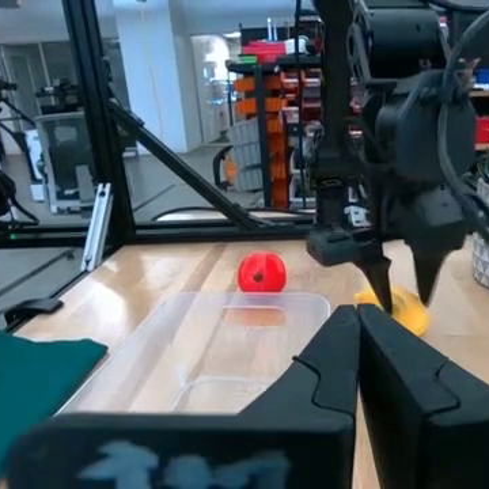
Before the grasp: does the red fruit at [262, 266] fit within a 3.8 in grip aperture? Yes or no? -> yes
Estimate how far from the lens the red fruit at [262, 266] is. Measure in inches. -> 20.7 in
